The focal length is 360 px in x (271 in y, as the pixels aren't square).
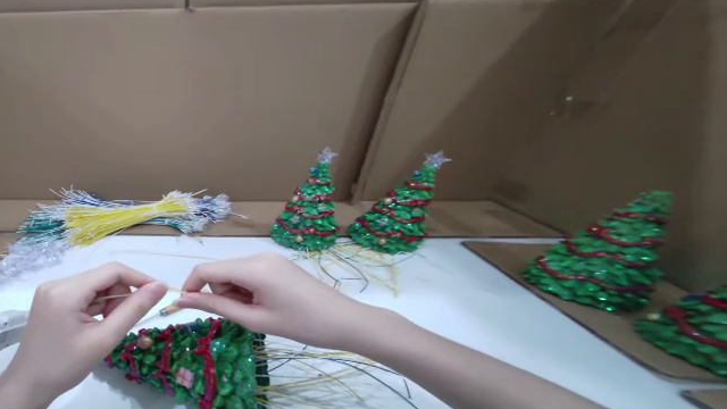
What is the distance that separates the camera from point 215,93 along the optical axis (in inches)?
23.38

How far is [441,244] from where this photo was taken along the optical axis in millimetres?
693

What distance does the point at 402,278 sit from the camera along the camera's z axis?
1.860 ft

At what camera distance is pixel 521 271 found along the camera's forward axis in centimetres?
65.2

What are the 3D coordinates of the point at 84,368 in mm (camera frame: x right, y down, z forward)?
(-142, 128, 158)

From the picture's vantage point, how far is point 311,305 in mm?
231

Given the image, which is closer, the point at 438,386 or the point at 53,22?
the point at 438,386

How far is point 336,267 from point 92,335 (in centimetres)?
40.9

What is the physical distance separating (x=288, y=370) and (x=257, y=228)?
33.4cm

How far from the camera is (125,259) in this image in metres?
0.447

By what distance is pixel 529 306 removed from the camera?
1.860 ft

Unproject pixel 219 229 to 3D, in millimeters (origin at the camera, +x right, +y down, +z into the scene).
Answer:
(-208, 56, 573)

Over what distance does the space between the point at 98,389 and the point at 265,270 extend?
0.723 ft

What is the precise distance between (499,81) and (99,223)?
723 millimetres

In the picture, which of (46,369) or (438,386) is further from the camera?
(438,386)

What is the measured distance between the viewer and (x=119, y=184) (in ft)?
1.958

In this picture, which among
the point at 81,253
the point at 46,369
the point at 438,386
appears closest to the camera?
the point at 46,369

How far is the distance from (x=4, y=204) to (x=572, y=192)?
1034 millimetres

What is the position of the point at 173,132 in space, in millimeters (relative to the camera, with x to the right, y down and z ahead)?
(-307, -182, 598)

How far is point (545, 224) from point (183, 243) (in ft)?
2.109

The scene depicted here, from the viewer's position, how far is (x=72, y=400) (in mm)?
224

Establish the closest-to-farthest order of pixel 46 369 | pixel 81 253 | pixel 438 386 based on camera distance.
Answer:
pixel 46 369 < pixel 438 386 < pixel 81 253
